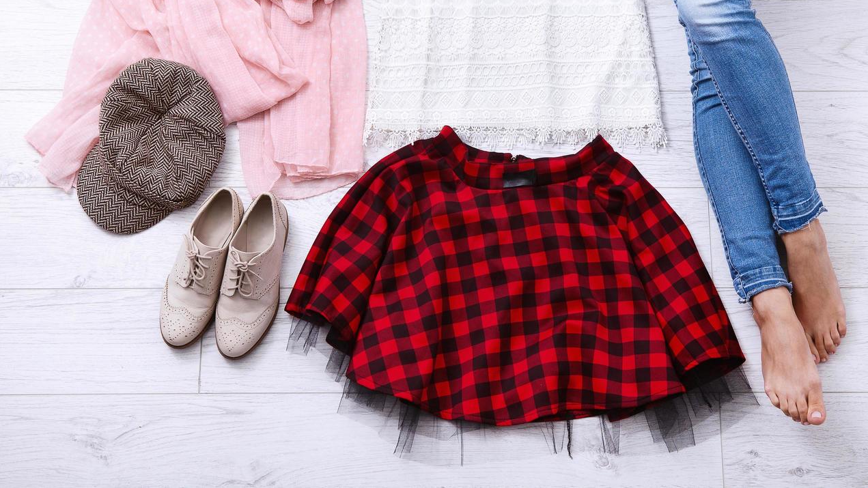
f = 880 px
How far are the pink scarf at pixel column 240, row 45 and the red and black plaid skirt at pixel column 515, row 287 from each other? Round it. Answer: 0.6 m
Estimate the distance that separates the beige oxford shoe at pixel column 250, row 278 and the herringbone flat cap at pixel column 151, row 145. Round it. Answer: 0.3 m
Find the depth of the red and black plaid skirt at pixel column 515, row 287. Round it. Answer: 1.3 m
